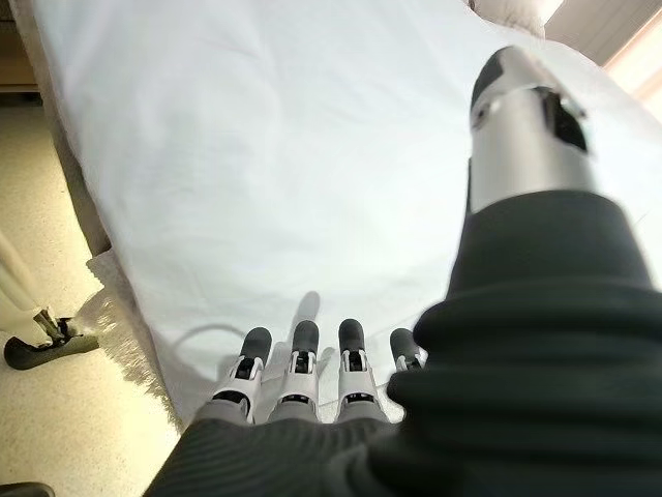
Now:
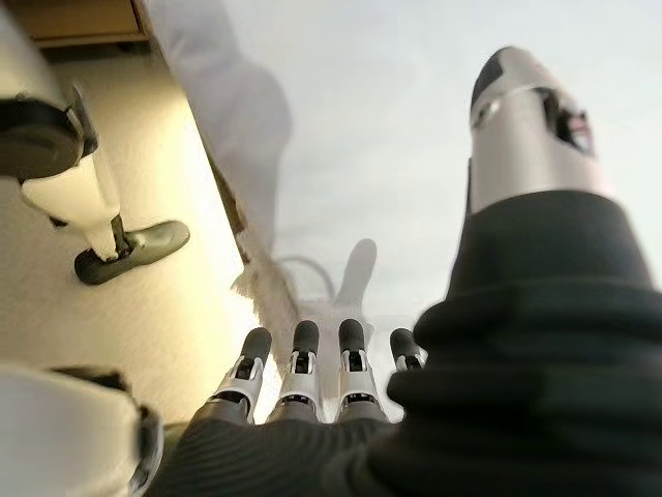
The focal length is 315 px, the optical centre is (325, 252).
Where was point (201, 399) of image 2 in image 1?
[84, 429]
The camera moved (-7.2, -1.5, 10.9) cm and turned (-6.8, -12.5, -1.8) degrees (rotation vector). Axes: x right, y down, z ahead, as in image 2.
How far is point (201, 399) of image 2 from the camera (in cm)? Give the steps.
Match in image 1: (84, 429)
Lens distortion: small
With the camera's turn undone = (84, 429) rotated by (6.8, 12.5, 1.8) degrees = (184, 360)
Parallax in y = 360 − 399 = -39 px
Pixels from centre = 360 − 252 = 108 px
Depth = (focal length × move down − pixels from centre × move ahead) / parallax = (315 × (-1.5) − 108 × 10.9) / (-39) = (-472.5 − 1177.2) / (-39) = -1649.7 / (-39) = 42.3 cm
